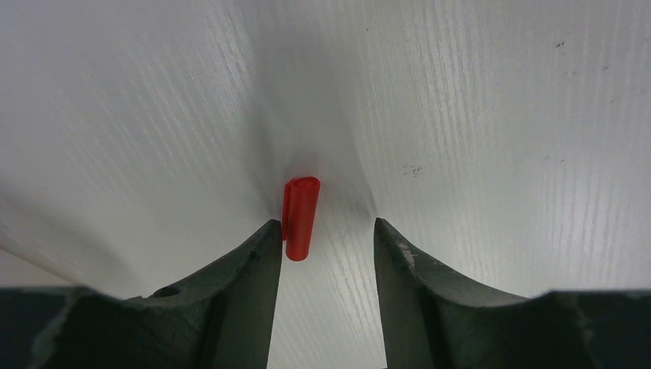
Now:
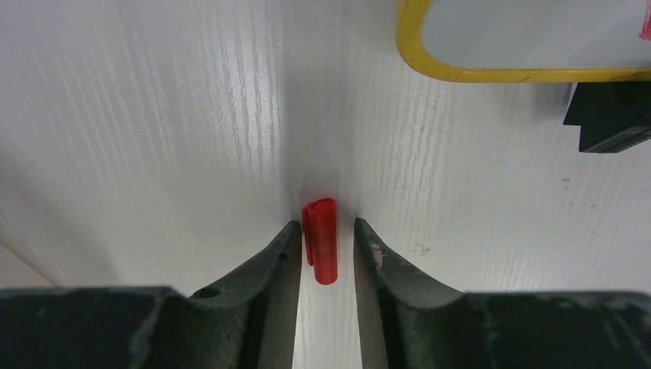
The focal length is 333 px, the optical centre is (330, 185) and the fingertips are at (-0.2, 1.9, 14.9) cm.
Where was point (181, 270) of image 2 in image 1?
[177, 259]
